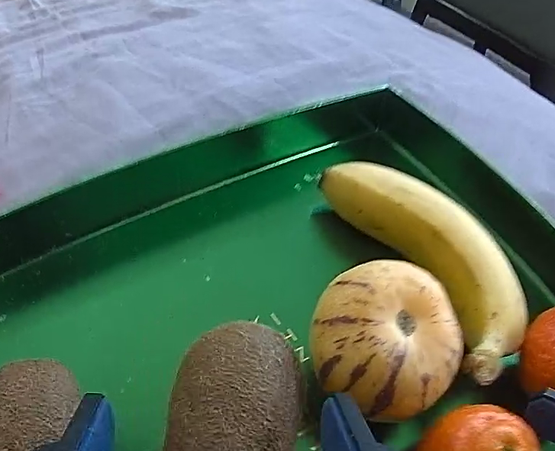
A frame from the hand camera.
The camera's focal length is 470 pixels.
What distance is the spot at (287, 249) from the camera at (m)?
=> approx. 0.21 m
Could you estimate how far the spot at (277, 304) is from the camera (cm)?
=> approx. 19 cm
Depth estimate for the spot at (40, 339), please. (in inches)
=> approx. 6 in
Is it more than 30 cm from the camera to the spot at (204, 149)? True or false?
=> false
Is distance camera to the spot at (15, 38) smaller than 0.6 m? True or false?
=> true
